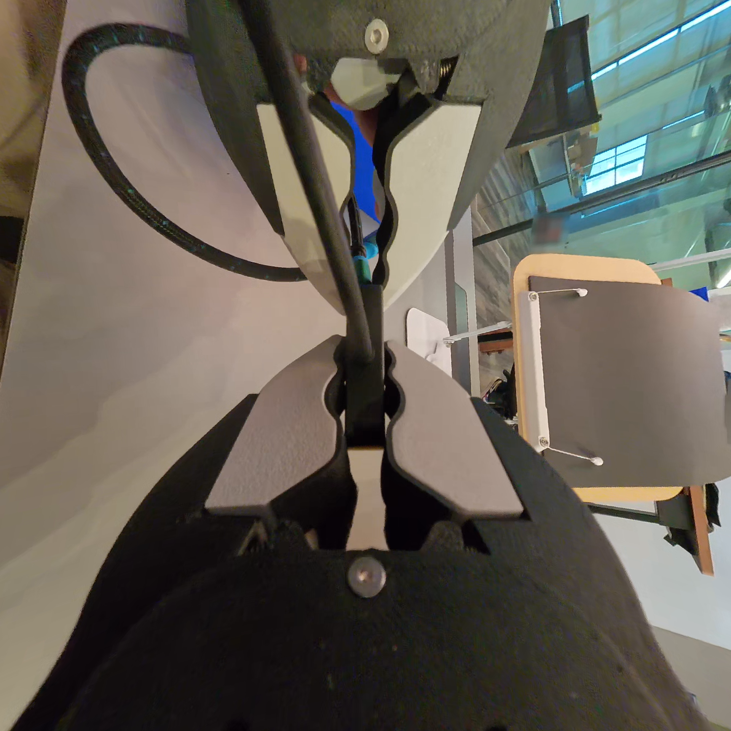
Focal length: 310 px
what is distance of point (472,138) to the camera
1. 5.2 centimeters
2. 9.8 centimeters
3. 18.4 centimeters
2
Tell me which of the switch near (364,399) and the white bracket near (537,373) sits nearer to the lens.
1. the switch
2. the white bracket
1
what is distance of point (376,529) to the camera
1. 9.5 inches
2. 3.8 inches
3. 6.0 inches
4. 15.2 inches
4
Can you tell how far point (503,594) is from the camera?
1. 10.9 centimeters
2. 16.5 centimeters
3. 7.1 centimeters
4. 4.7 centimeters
4
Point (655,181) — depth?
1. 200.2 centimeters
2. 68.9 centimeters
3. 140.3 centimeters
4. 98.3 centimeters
3
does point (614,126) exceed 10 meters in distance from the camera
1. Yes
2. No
2
